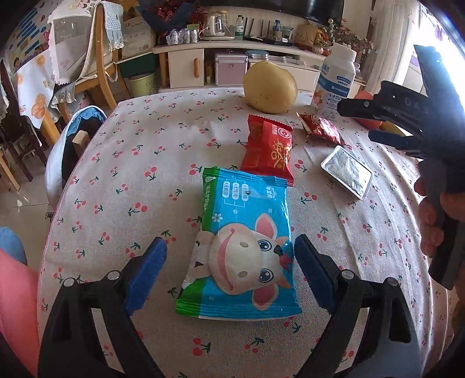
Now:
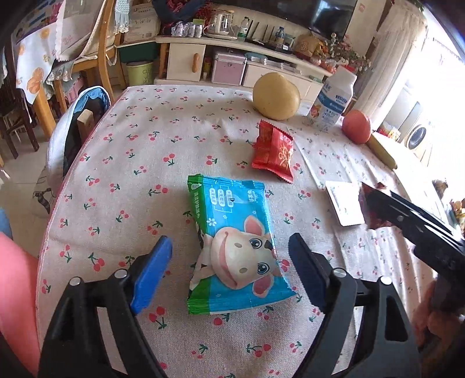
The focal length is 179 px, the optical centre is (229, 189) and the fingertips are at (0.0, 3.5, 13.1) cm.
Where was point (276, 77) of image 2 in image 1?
[266, 66]
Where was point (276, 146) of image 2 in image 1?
[267, 143]
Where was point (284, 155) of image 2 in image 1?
[278, 154]
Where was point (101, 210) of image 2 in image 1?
[87, 232]
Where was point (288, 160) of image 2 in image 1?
[284, 159]
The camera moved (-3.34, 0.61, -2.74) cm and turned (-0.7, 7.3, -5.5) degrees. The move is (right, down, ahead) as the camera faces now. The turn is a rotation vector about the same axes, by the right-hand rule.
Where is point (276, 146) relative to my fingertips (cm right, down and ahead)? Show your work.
Same point in image 1: (267, 143)
Lens distortion: small
Without the rotation = (267, 143) rotated by (0.7, -7.3, 5.5) degrees = (248, 144)
Parallax in x = 248 − 276 = -28 px
Pixels from centre = 248 − 229 = 19 px
Depth = (focal length × move right − pixels from centre × move ahead) / parallax = (179 × (-3.34) − 19 × (-2.74)) / (-28) = (-597.86 − (-52.06)) / (-28) = -545.8 / (-28) = 19.5 cm
Right of the camera ≈ 5.3 cm
Down from the camera ≈ -5.0 cm
Offset = (right, down, depth) − fingertips = (5.3, -5.0, 19.5) − (0.0, 3.5, 13.1) = (5.3, -8.5, 6.4) cm
Is that point where the fingertips would close? no
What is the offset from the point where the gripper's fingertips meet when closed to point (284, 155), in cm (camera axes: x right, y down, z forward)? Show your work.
Same point in image 1: (278, 154)
Lens distortion: small
Without the rotation = (278, 154) rotated by (0.7, -7.3, 5.5) degrees = (257, 156)
Parallax in x = 257 − 284 = -27 px
Pixels from centre = 257 − 229 = 28 px
Depth = (focal length × move right − pixels from centre × move ahead) / parallax = (179 × (-3.34) − 28 × (-2.74)) / (-27) = (-597.86 − (-76.72)) / (-27) = -521.14 / (-27) = 19.3 cm
Right of the camera ≈ 6.2 cm
Down from the camera ≈ -3.8 cm
Offset = (right, down, depth) − fingertips = (6.2, -3.8, 19.3) − (0.0, 3.5, 13.1) = (6.2, -7.3, 6.2) cm
Is that point where the fingertips would close? no
